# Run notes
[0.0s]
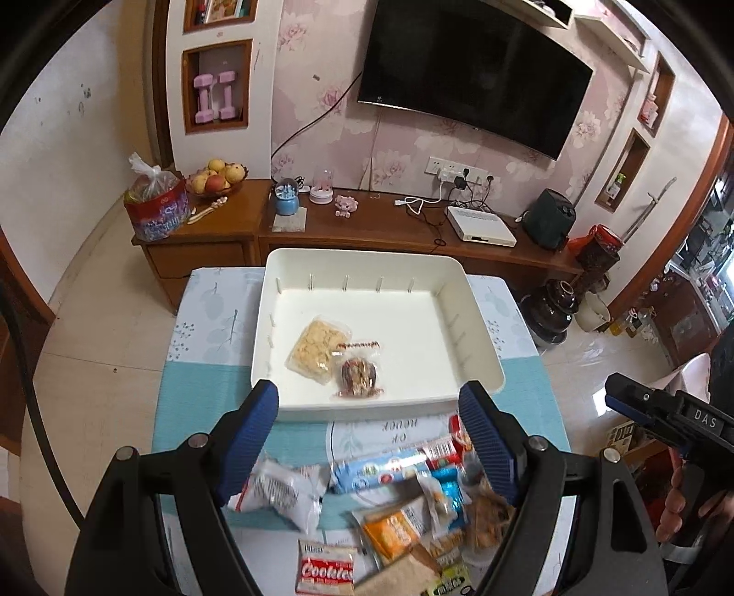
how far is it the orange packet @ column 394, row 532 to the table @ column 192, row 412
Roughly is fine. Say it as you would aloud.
thirty centimetres

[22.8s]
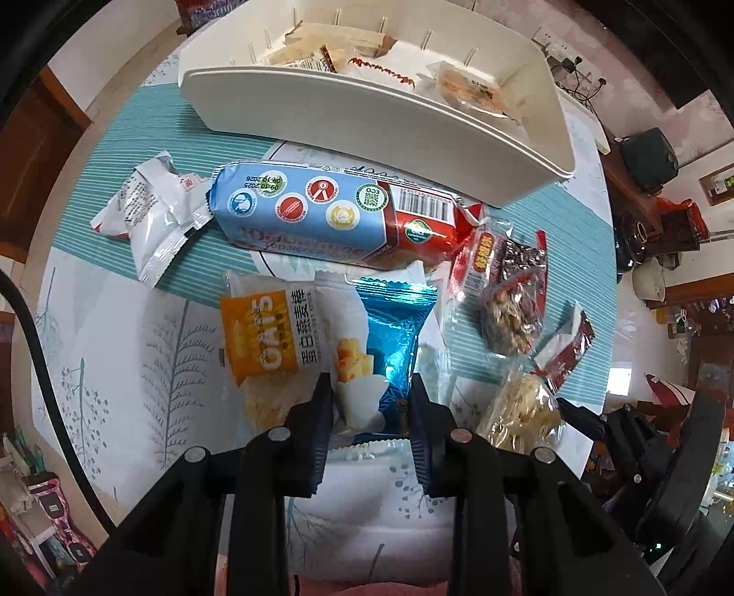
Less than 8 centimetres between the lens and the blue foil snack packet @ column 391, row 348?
no

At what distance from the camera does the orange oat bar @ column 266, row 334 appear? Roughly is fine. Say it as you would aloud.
fourteen centimetres

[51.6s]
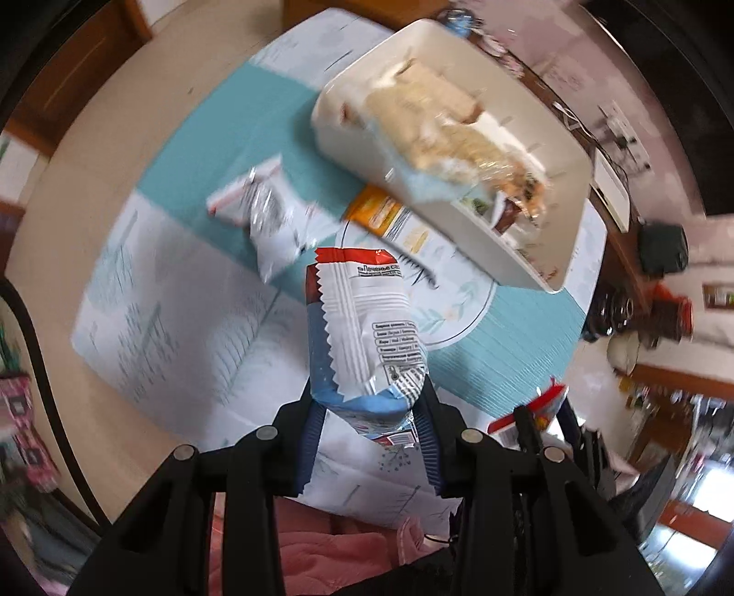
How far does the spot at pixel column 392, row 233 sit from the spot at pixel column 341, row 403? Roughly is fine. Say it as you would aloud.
twenty-one centimetres

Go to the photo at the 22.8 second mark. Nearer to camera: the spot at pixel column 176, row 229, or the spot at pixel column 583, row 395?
the spot at pixel column 176, row 229

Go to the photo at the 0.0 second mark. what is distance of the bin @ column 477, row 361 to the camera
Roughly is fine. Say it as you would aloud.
thirty-nine centimetres

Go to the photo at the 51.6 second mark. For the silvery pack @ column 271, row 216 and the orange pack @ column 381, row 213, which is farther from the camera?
the orange pack

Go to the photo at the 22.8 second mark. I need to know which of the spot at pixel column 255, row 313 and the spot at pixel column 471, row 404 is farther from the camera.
the spot at pixel column 471, row 404

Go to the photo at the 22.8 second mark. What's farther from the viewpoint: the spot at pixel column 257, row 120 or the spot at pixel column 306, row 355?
the spot at pixel column 257, row 120

